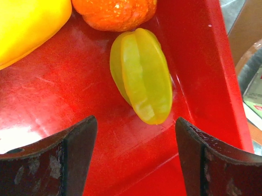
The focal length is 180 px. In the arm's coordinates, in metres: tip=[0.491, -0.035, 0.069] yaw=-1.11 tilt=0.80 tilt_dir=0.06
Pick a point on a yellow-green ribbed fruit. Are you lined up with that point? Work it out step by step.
Yellow-green ribbed fruit: pixel (143, 73)
Going straight down, the gripper lands at: (119, 107)
Gap right in the image: about 0.007 m
Gap up in the image: about 0.038 m
Image right, in the arm's axes = (cos(yaw), sin(yaw)) = (cos(-1.11), sin(-1.11)) = (0.445, -0.896)
Image up, in the arm's axes = (-sin(yaw), cos(yaw)) = (0.896, 0.445)
Move = gap right * image right + gap up * image up = 0.007 * (0.445, -0.896) + 0.038 * (0.896, 0.445) = (0.037, 0.011) m
Goal = tip + move = (0.491, -0.035) + (0.037, 0.011) = (0.528, -0.024) m
Distance to move = sqrt(0.037^2 + 0.011^2) = 0.039 m
Lined up (within 0.02 m)? 0.039 >= 0.02, so no
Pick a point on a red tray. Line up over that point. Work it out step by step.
Red tray: pixel (198, 73)
Going straight down, the gripper lands at: (119, 107)
Gap right in the image: about 0.075 m
Gap up in the image: about 0.038 m
Image right, in the arm's axes = (cos(yaw), sin(yaw)) = (cos(-1.11), sin(-1.11)) = (0.445, -0.896)
Image up, in the arm's axes = (-sin(yaw), cos(yaw)) = (0.896, 0.445)
Move = gap right * image right + gap up * image up = 0.075 * (0.445, -0.896) + 0.038 * (0.896, 0.445) = (0.067, -0.050) m
Goal = tip + move = (0.491, -0.035) + (0.067, -0.050) = (0.558, -0.085) m
Distance to move = sqrt(0.067^2 + (-0.050)^2) = 0.084 m
Lined up already (within 0.02 m)? 0.084 >= 0.02, so no
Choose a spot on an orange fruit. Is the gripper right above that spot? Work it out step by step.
Orange fruit: pixel (114, 12)
Going straight down, the gripper lands at: (119, 107)
Gap right in the image: about -0.017 m
Gap up in the image: about 0.082 m
Image right, in the arm's axes = (cos(yaw), sin(yaw)) = (cos(-1.11), sin(-1.11)) = (0.445, -0.896)
Image up, in the arm's axes = (-sin(yaw), cos(yaw)) = (0.896, 0.445)
Move = gap right * image right + gap up * image up = -0.017 * (0.445, -0.896) + 0.082 * (0.896, 0.445) = (0.066, 0.052) m
Goal = tip + move = (0.491, -0.035) + (0.066, 0.052) = (0.557, 0.017) m
Distance to move = sqrt(0.066^2 + 0.052^2) = 0.084 m
Lined up (within 0.02 m)? 0.084 >= 0.02, so no
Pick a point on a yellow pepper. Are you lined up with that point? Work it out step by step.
Yellow pepper: pixel (14, 28)
Going straight down, the gripper lands at: (119, 107)
Gap right in the image: about -0.078 m
Gap up in the image: about 0.065 m
Image right, in the arm's axes = (cos(yaw), sin(yaw)) = (cos(-1.11), sin(-1.11)) = (0.445, -0.896)
Image up, in the arm's axes = (-sin(yaw), cos(yaw)) = (0.896, 0.445)
Move = gap right * image right + gap up * image up = -0.078 * (0.445, -0.896) + 0.065 * (0.896, 0.445) = (0.024, 0.099) m
Goal = tip + move = (0.491, -0.035) + (0.024, 0.099) = (0.515, 0.064) m
Distance to move = sqrt(0.024^2 + 0.099^2) = 0.102 m
Lined up (within 0.02 m)? 0.102 >= 0.02, so no
